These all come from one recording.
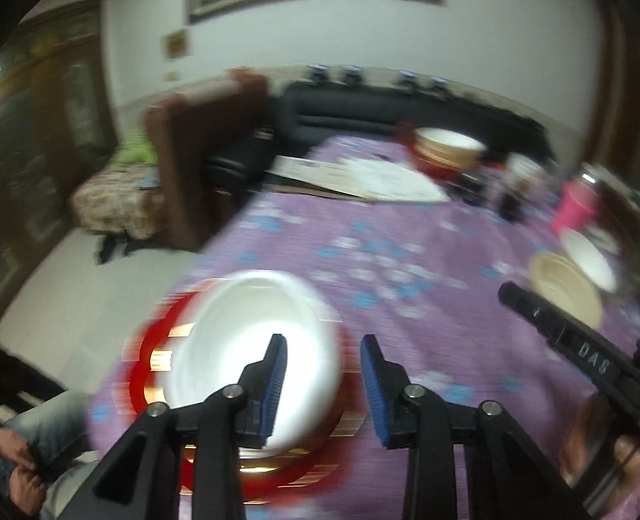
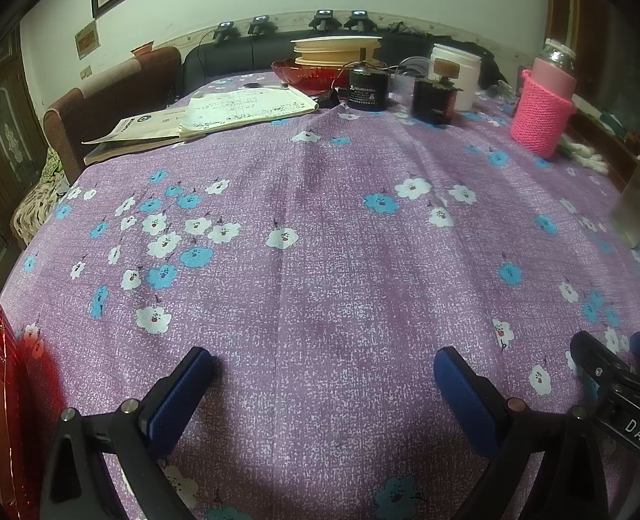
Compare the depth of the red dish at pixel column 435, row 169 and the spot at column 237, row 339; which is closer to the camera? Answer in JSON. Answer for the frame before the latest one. {"result": "spot at column 237, row 339"}
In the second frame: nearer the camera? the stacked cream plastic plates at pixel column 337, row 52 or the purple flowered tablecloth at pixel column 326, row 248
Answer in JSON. {"result": "purple flowered tablecloth"}
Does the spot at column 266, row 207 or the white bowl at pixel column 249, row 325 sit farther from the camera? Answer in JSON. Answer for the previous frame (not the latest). {"result": "spot at column 266, row 207"}
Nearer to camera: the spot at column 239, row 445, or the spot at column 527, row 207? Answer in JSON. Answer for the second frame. {"result": "spot at column 239, row 445"}
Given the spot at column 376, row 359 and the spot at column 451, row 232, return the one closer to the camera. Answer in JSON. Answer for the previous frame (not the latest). {"result": "spot at column 376, row 359"}
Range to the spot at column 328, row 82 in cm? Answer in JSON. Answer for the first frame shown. {"result_cm": 143.6}
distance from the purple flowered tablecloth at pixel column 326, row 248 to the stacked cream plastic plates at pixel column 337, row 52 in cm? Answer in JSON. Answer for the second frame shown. {"result_cm": 33.6}
